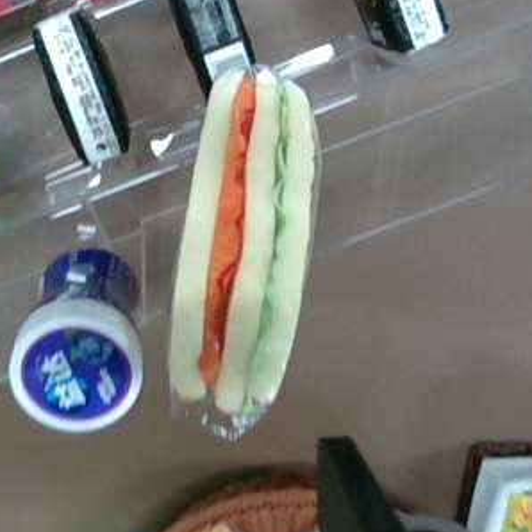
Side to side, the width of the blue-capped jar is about two inches.
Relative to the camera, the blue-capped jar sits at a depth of eleven inches.
